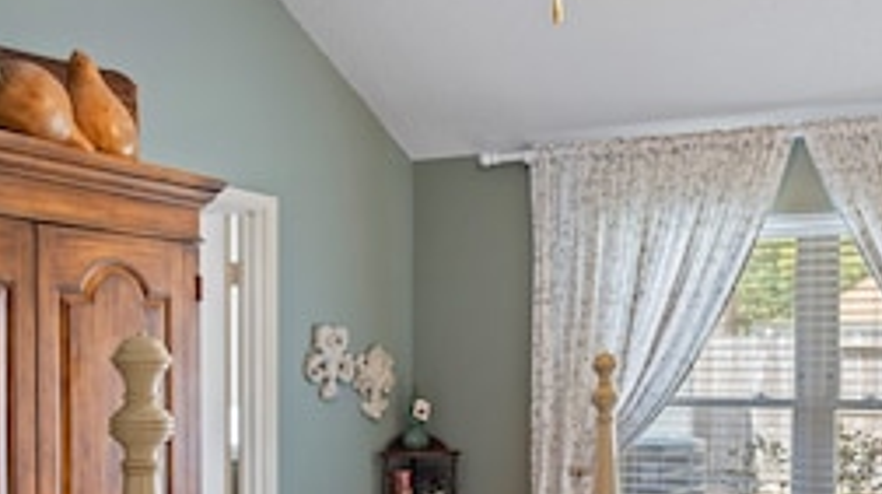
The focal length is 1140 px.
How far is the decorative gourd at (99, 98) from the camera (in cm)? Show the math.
Edges: (68, 60), (138, 155)
True span ≈ 27.8 cm
Span in pixels = √((138 - 68)² + (155 - 60)²) = 118 px
Depth = focal length · true span / span in pixels = 1140 · 27.8 / 118 = 268.6 cm
